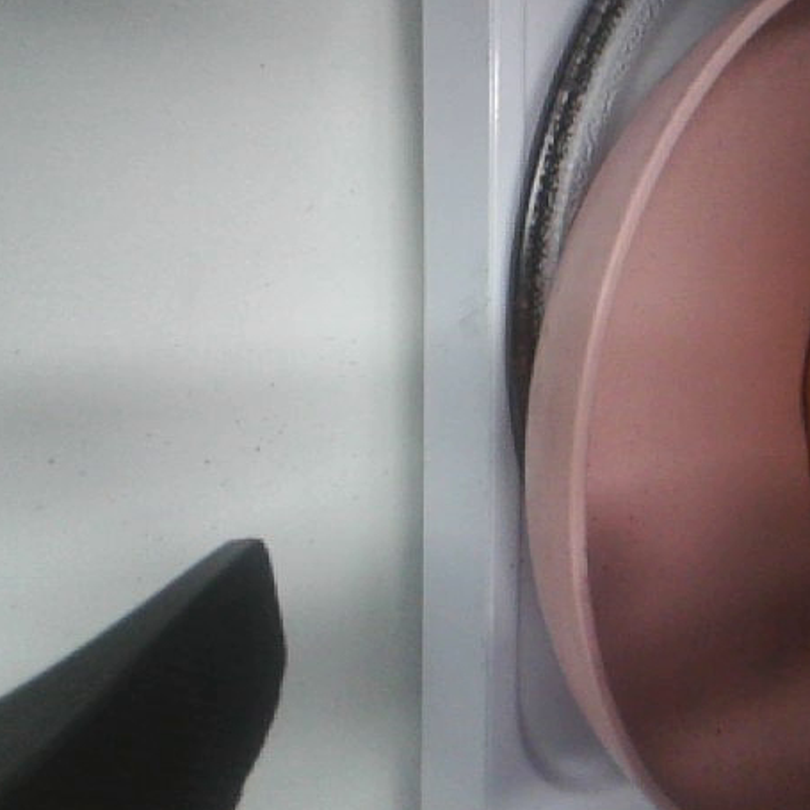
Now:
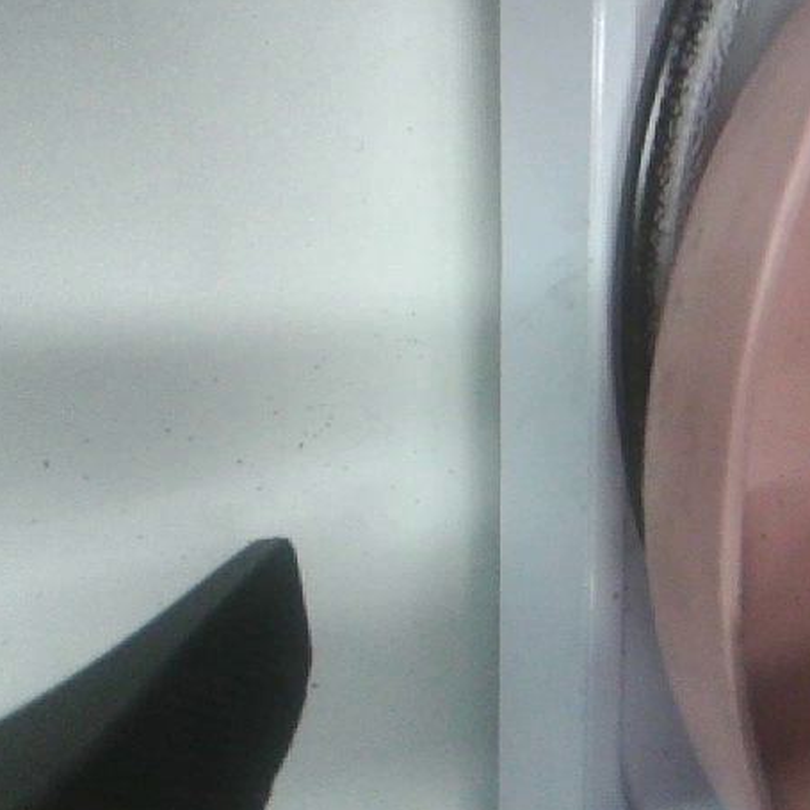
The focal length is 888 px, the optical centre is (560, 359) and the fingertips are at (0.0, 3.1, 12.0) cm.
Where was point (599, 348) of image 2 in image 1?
[496, 366]
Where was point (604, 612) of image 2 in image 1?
[504, 582]
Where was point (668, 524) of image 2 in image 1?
[541, 506]
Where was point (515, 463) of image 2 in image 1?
[434, 460]
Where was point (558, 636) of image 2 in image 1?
[469, 608]
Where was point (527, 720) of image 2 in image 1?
[444, 687]
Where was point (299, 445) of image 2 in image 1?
[257, 449]
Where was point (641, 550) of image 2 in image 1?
[526, 529]
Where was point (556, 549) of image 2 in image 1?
[465, 529]
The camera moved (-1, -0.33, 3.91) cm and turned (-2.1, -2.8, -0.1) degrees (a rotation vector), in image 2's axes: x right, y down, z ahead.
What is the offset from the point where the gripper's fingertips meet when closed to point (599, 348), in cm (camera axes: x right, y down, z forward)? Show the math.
Match in image 1: (496, 366)
Lens distortion: small
Corrected for the turn = (496, 366) rotated by (2.1, 2.8, 0.1) degrees = (540, 333)
Shift in x = 540 − 599 = -59 px
Pixels from centre = 540 − 560 = -20 px
Depth = (focal length × move right − pixels from centre × move ahead) ÷ shift = (888 × (-1) − (-20) × 3.91) ÷ (-59) = (-888 − (-78.2)) ÷ (-59) = -809.8 ÷ (-59) = 13.7 cm
Right of the camera = (x − centre x) × depth ÷ focal length = (599 − 560) × 13.7 ÷ 888 = 0.6 cm
Down from the camera = (y − centre y) × depth ÷ focal length = (348 − 359) × 13.7 ÷ 888 = -0.2 cm
Offset = (right, down, depth) − fingertips = (0.6, -0.2, 13.7) − (0.0, 3.1, 12.0) = (0.6, -3.3, 1.7) cm
Would the fingertips close on that exact spot? no
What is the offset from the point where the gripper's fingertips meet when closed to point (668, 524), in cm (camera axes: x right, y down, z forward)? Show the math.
Match in image 1: (541, 506)
Lens distortion: small
Corrected for the turn = (541, 506) rotated by (2.1, 2.8, 0.1) degrees = (584, 473)
Shift in x = 584 − 668 = -84 px
Pixels from centre = 584 − 560 = 24 px
Depth = (focal length × move right − pixels from centre × move ahead) ÷ shift = (888 × (-1) − 24 × 3.91) ÷ (-84) = (-888 − 93.84) ÷ (-84) = -981.84 ÷ (-84) = 11.7 cm
Right of the camera = (x − centre x) × depth ÷ focal length = (668 − 560) × 11.7 ÷ 888 = 1.4 cm
Down from the camera = (y − centre y) × depth ÷ focal length = (524 − 359) × 11.7 ÷ 888 = 2.2 cm
Offset = (right, down, depth) − fingertips = (1.4, 2.2, 11.7) − (0.0, 3.1, 12.0) = (1.4, -0.9, -0.3) cm
Would the fingertips close on that exact spot? maybe
